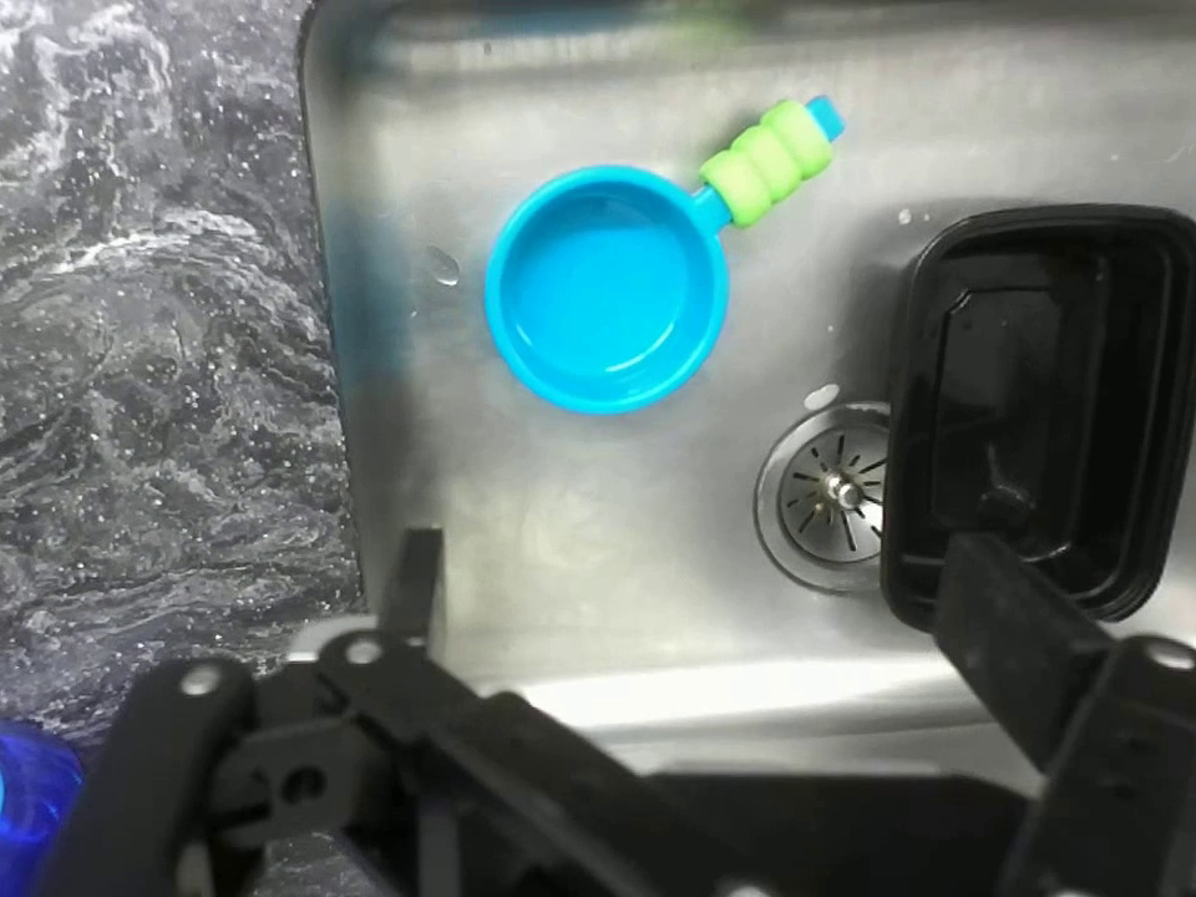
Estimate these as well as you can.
Where would you grab the drain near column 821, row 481, its right or left side, to pull it in toward the middle of the image? Answer: Left
Would the centre of the photo get closer to the drain if the drain were nudged slightly rightward? Answer: No
